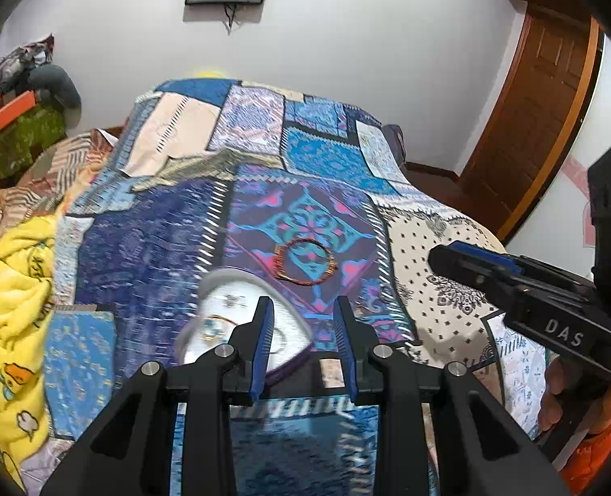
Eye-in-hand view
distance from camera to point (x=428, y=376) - 0.067 m
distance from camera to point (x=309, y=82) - 1.217 m
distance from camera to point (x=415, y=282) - 0.297 m
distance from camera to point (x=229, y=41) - 0.922 m
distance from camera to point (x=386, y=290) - 0.277 m
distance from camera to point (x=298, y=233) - 0.275 m
